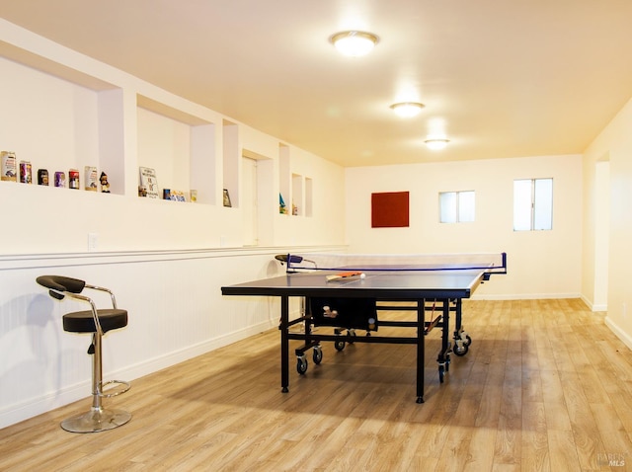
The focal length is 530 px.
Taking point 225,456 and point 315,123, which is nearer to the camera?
point 225,456

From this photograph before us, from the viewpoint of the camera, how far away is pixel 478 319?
6.67 m

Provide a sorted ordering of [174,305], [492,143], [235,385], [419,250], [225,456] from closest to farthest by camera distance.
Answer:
[225,456]
[235,385]
[174,305]
[492,143]
[419,250]

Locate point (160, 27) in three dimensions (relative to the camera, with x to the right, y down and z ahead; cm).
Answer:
(-94, -127, 322)

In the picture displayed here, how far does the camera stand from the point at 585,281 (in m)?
8.02

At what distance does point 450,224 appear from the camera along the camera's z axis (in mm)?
8977

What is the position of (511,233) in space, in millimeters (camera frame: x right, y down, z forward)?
(3195, -40, 8688)

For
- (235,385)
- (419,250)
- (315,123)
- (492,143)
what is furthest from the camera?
(419,250)

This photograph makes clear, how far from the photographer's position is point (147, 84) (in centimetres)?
430

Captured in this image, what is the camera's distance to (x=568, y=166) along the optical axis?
8398 millimetres

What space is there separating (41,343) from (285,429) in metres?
1.57

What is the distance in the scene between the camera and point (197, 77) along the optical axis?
421 centimetres

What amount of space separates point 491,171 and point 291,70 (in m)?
5.59

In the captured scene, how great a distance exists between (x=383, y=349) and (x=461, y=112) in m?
2.54

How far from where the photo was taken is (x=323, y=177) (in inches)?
329

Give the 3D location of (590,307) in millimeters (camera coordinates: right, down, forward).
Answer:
(3768, 984, 7293)

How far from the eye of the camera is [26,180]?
336 centimetres

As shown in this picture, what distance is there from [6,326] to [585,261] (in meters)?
7.74

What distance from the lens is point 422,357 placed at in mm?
3217

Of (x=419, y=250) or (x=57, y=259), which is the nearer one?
(x=57, y=259)

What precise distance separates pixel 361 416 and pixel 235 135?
3567mm

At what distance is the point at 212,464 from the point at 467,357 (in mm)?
2743

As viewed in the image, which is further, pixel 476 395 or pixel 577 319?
pixel 577 319
